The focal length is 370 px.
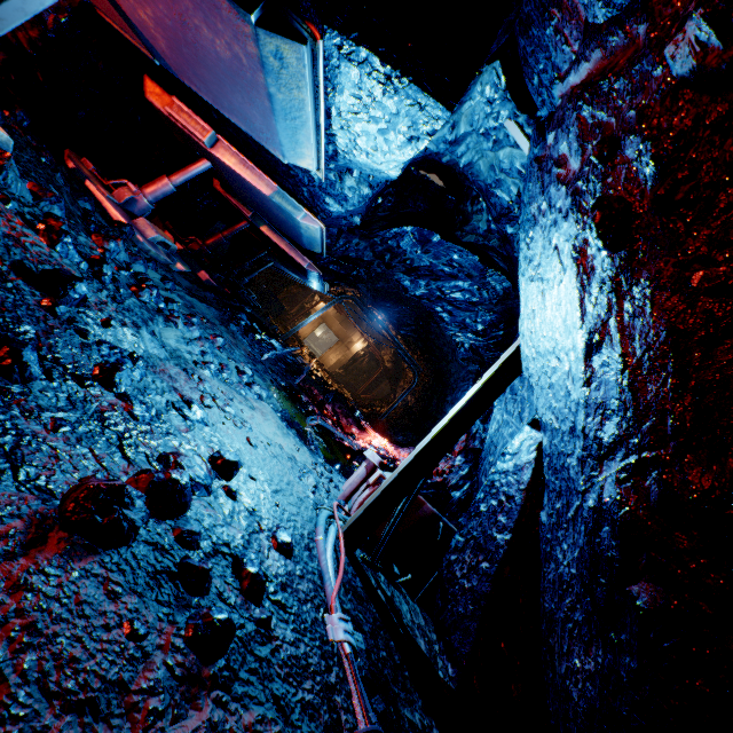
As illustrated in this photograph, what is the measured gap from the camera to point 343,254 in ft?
25.6

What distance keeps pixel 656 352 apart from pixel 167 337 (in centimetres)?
382

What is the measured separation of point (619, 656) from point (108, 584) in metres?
1.93

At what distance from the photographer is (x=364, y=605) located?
9.02 ft

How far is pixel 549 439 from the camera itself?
2332 mm

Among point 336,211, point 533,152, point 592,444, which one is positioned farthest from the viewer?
point 336,211

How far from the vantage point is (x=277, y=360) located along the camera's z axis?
9.49 metres

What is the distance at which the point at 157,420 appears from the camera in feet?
7.32

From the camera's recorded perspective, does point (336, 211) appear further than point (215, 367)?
Yes

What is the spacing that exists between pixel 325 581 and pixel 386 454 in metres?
6.57

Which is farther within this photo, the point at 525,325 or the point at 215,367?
the point at 215,367

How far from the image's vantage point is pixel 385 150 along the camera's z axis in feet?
10.4

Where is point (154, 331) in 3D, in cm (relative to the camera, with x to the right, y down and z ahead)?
(-189, -31, 326)

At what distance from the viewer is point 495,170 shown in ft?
14.6

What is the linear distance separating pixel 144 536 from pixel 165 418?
0.99 metres

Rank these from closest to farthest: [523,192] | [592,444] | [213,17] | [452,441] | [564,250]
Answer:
1. [592,444]
2. [564,250]
3. [213,17]
4. [523,192]
5. [452,441]

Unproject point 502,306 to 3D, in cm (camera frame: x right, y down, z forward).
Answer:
(267, -118, 720)

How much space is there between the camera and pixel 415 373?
15.8 metres

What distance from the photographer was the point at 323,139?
9.87ft

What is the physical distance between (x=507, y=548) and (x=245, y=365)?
419 centimetres

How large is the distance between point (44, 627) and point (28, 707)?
0.59 ft

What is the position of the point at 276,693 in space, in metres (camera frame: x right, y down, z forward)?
(-0.36, 1.33, 1.49)

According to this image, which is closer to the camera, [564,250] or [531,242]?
[564,250]
